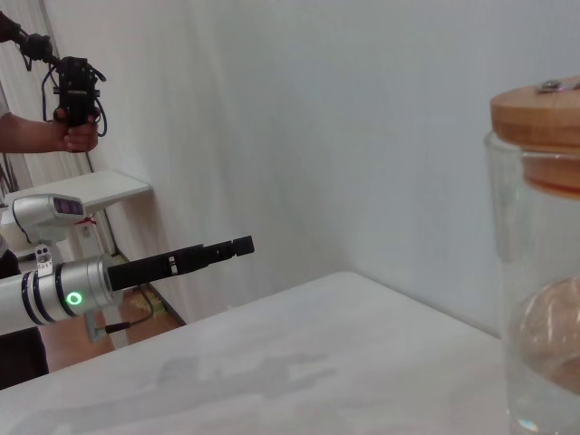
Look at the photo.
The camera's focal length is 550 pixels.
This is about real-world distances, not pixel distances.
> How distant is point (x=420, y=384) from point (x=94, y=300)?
Best guess: 377 millimetres.
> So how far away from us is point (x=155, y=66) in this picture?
It's 1657 millimetres away.
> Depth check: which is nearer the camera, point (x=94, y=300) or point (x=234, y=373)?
Point (x=94, y=300) sits closer.
